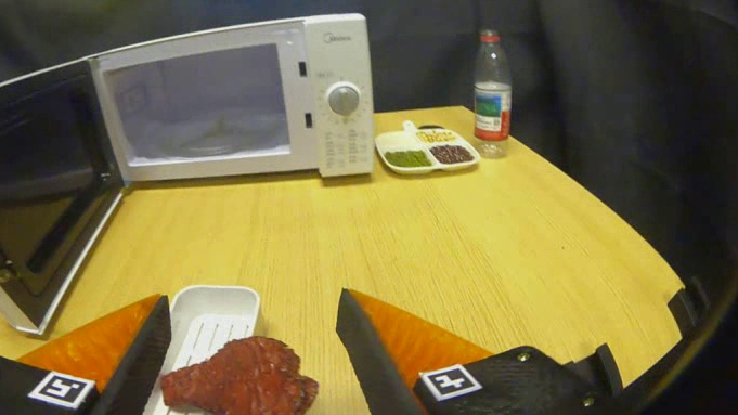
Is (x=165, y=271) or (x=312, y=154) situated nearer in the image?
(x=165, y=271)

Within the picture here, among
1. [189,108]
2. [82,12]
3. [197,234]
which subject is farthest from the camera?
[82,12]

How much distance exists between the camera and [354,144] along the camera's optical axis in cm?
46.3

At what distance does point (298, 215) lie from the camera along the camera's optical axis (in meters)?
0.419

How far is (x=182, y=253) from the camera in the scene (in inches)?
13.57

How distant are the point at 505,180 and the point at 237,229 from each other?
37.2 cm

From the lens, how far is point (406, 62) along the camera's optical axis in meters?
0.799

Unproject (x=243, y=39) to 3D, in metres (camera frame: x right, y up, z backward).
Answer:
(-0.139, 0.229, -0.358)

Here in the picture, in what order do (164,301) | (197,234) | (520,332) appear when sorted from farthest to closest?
(197,234), (520,332), (164,301)

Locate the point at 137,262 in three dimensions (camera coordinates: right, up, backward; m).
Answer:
(-0.242, -0.078, -0.321)

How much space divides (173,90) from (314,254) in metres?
0.328

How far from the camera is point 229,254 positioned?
351 mm

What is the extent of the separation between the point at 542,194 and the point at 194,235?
453 mm

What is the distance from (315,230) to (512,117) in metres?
0.738

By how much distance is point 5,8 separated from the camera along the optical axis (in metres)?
0.420

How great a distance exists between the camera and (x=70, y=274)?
0.263 meters

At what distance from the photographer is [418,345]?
0.354ft

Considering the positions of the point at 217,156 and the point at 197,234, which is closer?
the point at 197,234

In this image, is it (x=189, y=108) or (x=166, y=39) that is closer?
(x=166, y=39)

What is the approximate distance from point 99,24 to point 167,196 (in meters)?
0.638

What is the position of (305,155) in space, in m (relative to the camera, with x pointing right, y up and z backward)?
(-0.088, 0.083, -0.485)

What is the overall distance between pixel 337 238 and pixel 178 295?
0.183 m

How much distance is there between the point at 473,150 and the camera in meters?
0.554
